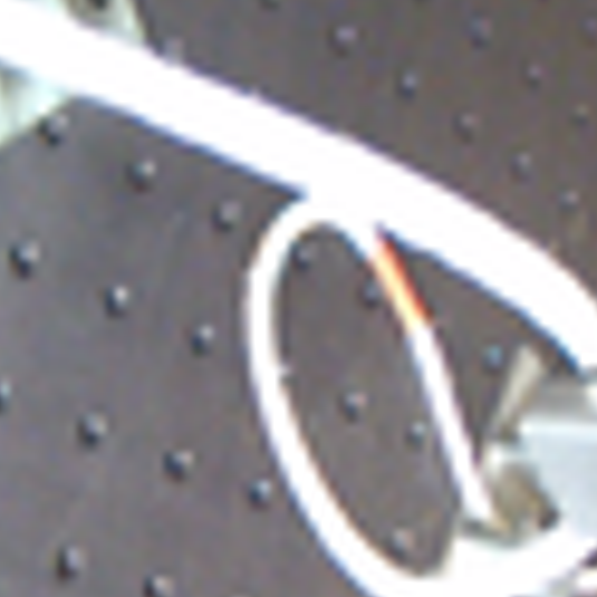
Tell which is farther away: the spot at pixel x=515, y=341 or the spot at pixel x=197, y=361. The spot at pixel x=515, y=341.
Tell me the distance from the viewpoint to the spot at pixel x=72, y=303. Report lengths in millimetres. 239 mm.
What's nearer the camera in this picture, the spot at pixel x=52, y=226 or the spot at pixel x=351, y=91? The spot at pixel x=52, y=226.
What's the depth to the spot at pixel x=101, y=399, in millimetres? 243 mm.
What depth would a depth sensor at the camera report for the spot at pixel x=43, y=245, in millimetres? 236 mm.
If I drew a straight line from the spot at pixel x=197, y=361 to the spot at pixel x=515, y=341, how long would it be, in millimetres? 115 mm.
Any idea how far the spot at pixel x=351, y=91 is from the spot at pixel x=52, y=226, in millimetres? 95 mm.
